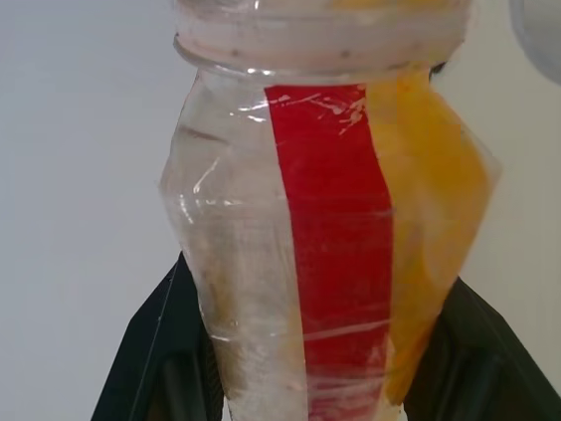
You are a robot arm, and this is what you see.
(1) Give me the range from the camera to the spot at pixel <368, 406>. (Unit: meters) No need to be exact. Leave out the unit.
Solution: 0.07
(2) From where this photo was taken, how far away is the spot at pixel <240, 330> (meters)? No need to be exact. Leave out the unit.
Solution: 0.07
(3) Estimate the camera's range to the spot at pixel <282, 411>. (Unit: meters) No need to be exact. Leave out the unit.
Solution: 0.07
